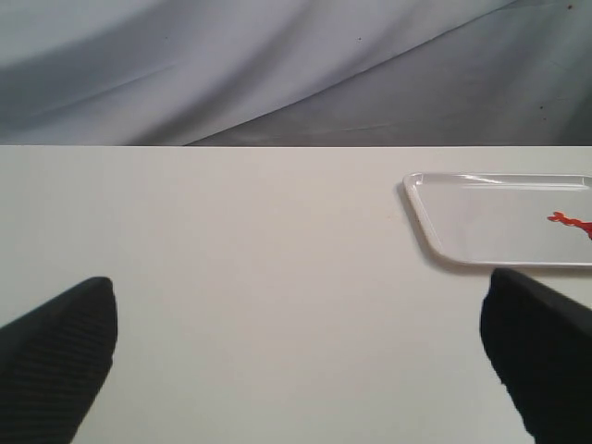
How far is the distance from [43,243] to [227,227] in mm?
184

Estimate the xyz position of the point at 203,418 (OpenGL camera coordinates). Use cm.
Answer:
(-6.1, -14.4, -30.4)

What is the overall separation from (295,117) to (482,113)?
49.8 cm

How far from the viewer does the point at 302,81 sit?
3.627 feet

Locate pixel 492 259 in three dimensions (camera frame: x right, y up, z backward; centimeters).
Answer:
(19.5, -5.8, -45.3)

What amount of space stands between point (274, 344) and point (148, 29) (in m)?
0.867

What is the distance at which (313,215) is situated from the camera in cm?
51.9

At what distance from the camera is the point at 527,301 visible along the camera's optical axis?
0.093 m

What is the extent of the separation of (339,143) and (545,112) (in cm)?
55.5

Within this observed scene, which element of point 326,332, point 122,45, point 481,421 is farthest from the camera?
point 122,45

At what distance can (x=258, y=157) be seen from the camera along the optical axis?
2.160ft

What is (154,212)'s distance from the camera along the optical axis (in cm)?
52.3

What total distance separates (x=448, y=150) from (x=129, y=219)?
0.465 metres

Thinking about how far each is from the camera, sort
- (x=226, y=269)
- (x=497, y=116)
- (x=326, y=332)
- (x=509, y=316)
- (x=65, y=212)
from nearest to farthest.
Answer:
(x=509, y=316) → (x=326, y=332) → (x=226, y=269) → (x=65, y=212) → (x=497, y=116)

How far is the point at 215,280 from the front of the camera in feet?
1.384

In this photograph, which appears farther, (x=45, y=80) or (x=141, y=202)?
(x=45, y=80)

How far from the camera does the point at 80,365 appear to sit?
0.092 meters

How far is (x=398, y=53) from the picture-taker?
1108mm

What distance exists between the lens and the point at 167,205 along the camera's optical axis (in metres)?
0.535

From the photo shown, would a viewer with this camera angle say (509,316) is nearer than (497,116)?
Yes

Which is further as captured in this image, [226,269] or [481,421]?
[226,269]

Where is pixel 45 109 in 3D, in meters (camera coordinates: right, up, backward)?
(-0.575, 0.211, -1.060)

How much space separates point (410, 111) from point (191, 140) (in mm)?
568
